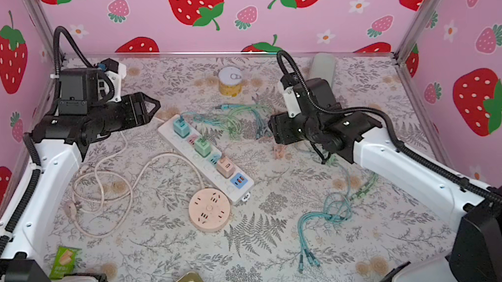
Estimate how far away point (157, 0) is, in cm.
112.1
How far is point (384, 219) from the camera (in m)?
0.89
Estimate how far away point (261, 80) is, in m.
1.18
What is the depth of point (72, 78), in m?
0.61
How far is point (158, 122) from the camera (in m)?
1.06
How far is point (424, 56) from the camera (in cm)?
118.2
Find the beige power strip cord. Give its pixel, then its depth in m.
(127, 217), 0.889 m
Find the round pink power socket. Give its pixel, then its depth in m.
(209, 209), 0.873 m
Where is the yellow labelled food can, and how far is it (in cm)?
(230, 78), 110.5 cm
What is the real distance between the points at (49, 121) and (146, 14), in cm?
65.5
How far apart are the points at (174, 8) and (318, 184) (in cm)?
67.4
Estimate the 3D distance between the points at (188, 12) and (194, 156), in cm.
46.8
